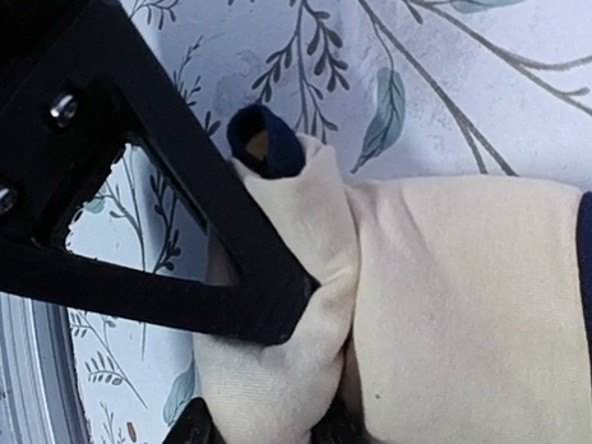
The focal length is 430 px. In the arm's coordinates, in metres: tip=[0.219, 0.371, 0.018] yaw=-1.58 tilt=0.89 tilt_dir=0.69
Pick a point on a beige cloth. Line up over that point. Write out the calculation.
Beige cloth: pixel (467, 377)
Spot straight below the gripper: (264, 414)
Error right in the picture ≈ 0.046 m
Error up in the picture ≈ 0.010 m
Picture right, in the arm's axes = (cos(yaw), sin(yaw)) = (cos(-1.58), sin(-1.58)) = (-0.009, -1.000)
Picture up, in the arm's axes = (-sin(yaw), cos(yaw)) = (1.000, -0.009)
Move = error right * picture right + error up * picture up = 0.046 * (-0.009, -1.000) + 0.010 * (1.000, -0.009) = (0.010, -0.046) m
Goal = tip + move = (0.219, 0.371) + (0.010, -0.046) = (0.229, 0.325) m
Distance to move = sqrt(0.010^2 + (-0.046)^2) = 0.047 m
Already lined up (within 0.02 m)? 0.047 >= 0.02, so no
